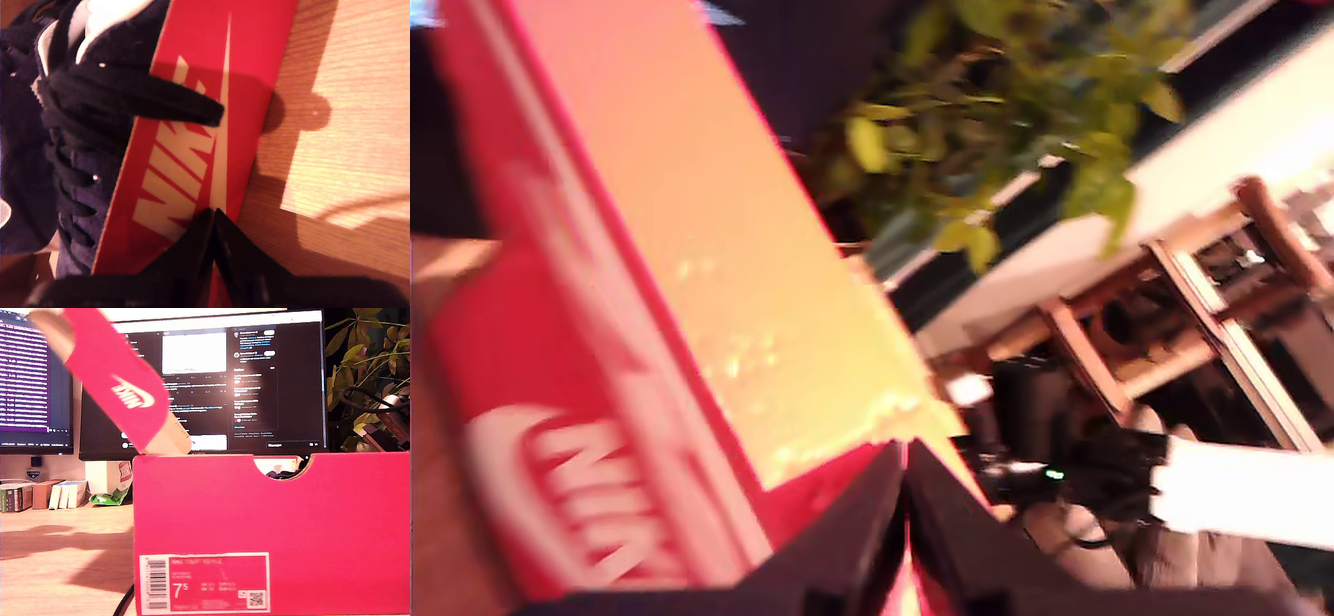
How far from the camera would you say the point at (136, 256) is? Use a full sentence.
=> Looking through the camera, the point at (136, 256) is about 10.2 cm away.
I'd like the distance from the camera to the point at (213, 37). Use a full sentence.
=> In camera coordinates, the point at (213, 37) has a depth of 11.5 cm.
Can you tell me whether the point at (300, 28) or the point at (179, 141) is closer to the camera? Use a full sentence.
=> The nearer to the camera, of the point at (300, 28) and the point at (179, 141), is the point at (179, 141).
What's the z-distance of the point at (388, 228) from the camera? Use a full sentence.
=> The z-distance from the camera to the point at (388, 228) is 11.8 cm.
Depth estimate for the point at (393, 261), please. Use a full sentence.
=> The distance from the camera to the point at (393, 261) is 11.5 cm.
